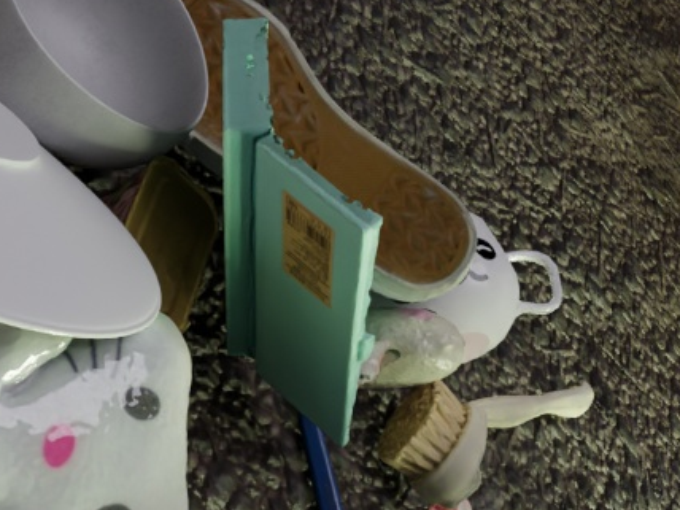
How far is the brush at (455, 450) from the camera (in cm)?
91.2
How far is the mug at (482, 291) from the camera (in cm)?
87.0
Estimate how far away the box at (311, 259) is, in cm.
68.5
